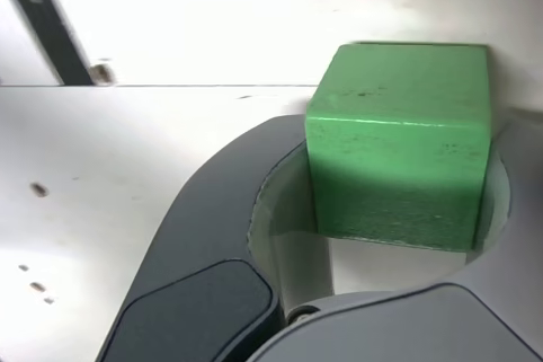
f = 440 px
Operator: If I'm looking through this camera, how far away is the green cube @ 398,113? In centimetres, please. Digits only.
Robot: 9.6
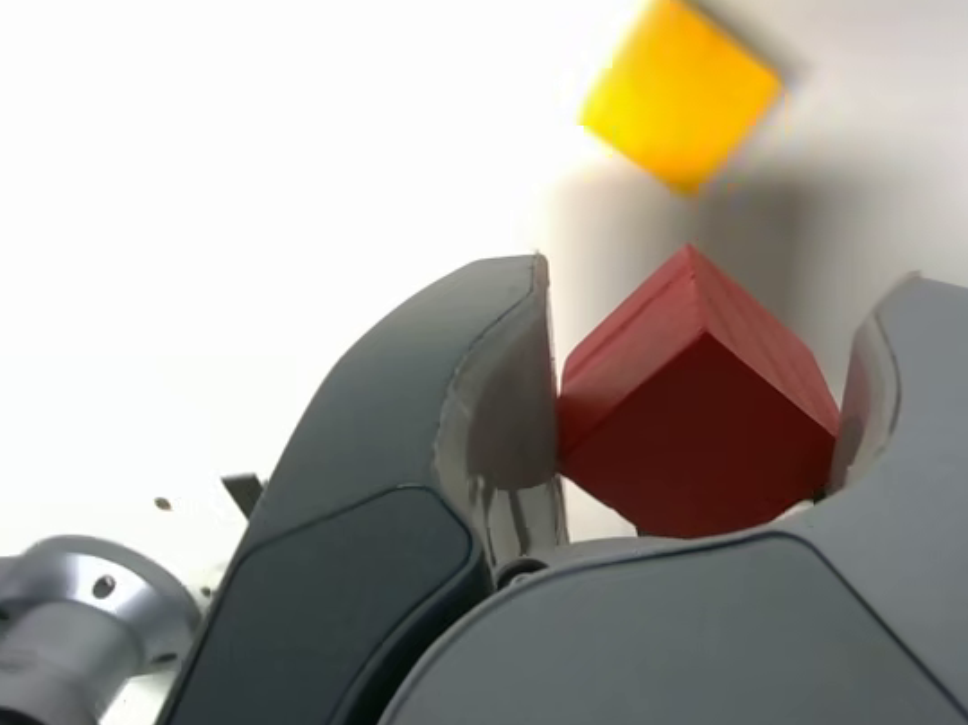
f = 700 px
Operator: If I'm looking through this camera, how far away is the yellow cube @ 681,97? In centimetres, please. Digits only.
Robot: 18.6
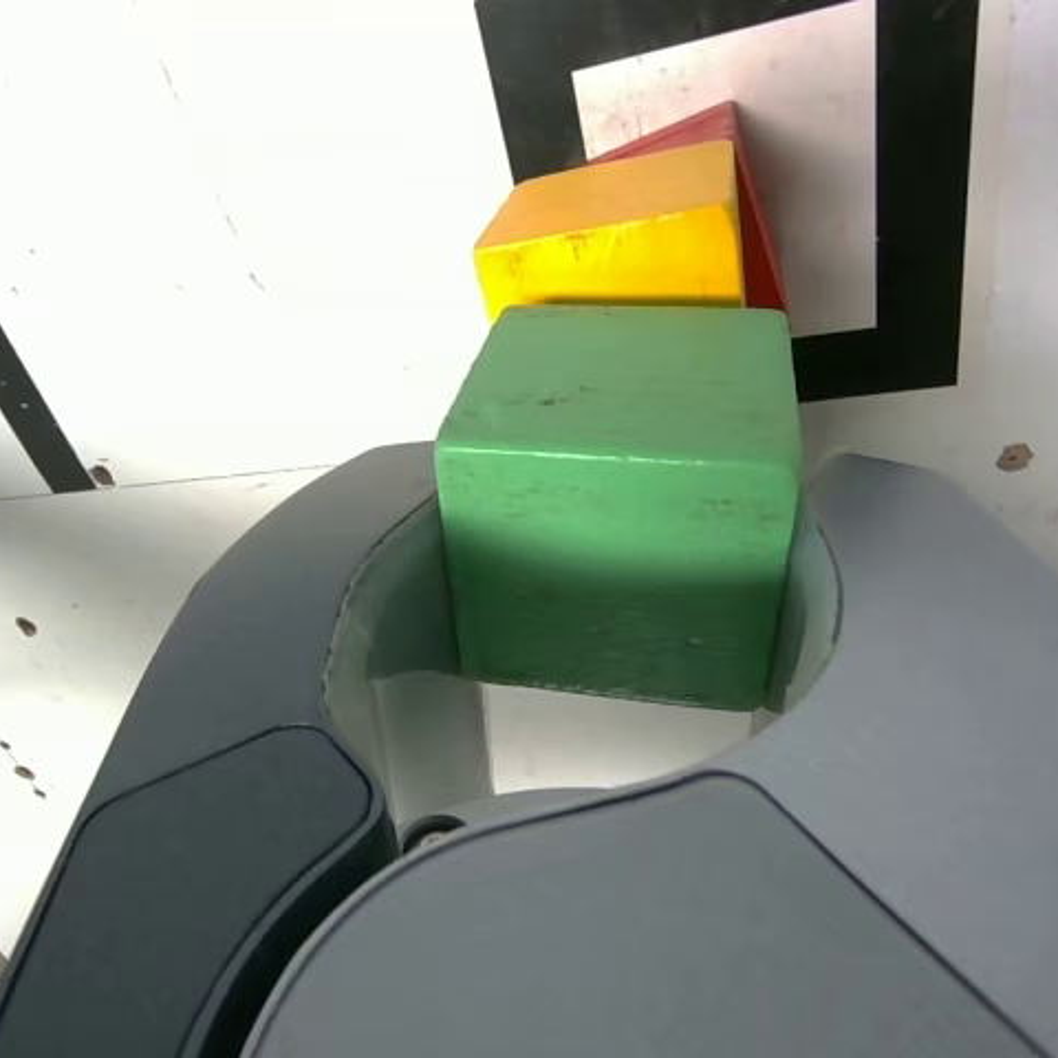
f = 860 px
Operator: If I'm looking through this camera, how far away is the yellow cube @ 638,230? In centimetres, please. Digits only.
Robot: 12.8
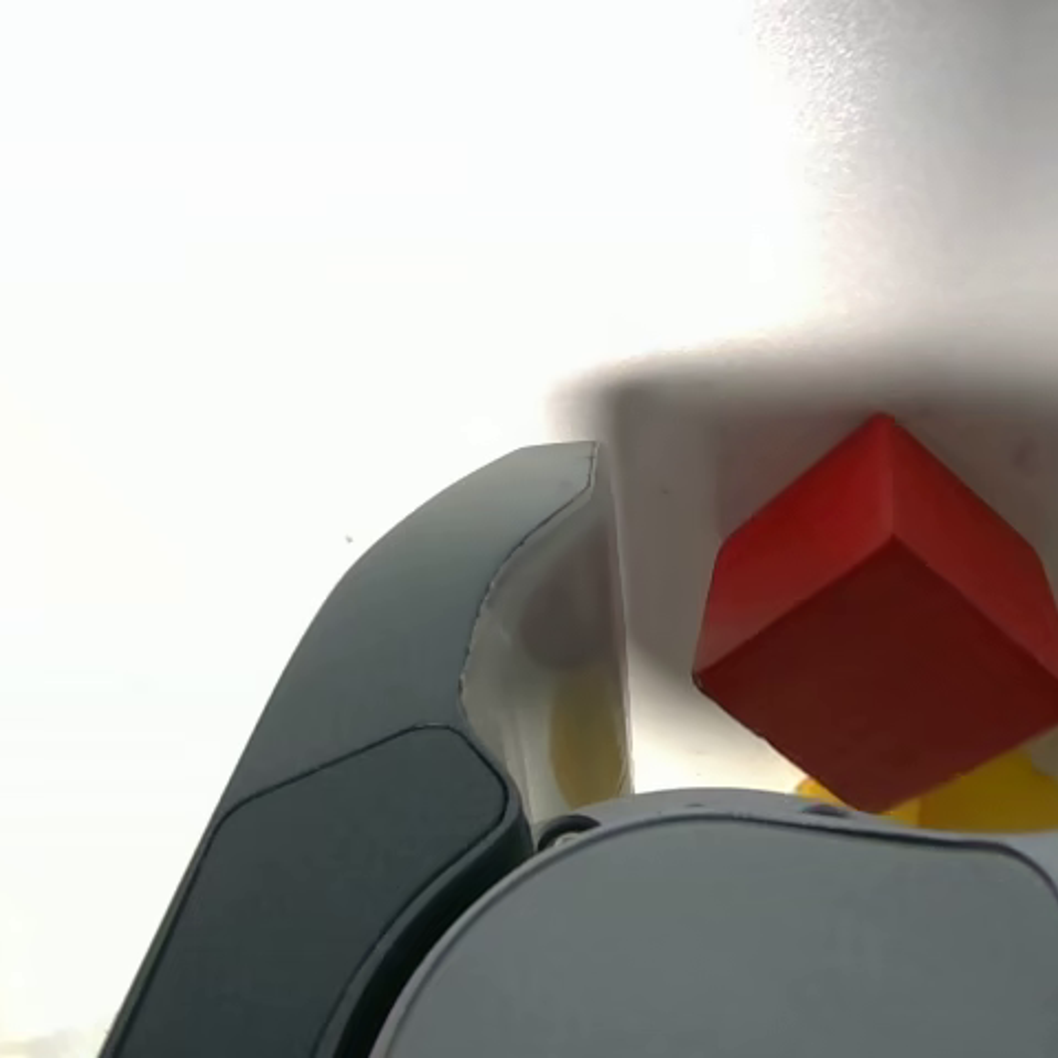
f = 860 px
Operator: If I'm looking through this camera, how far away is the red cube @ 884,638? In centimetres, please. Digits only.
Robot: 11.7
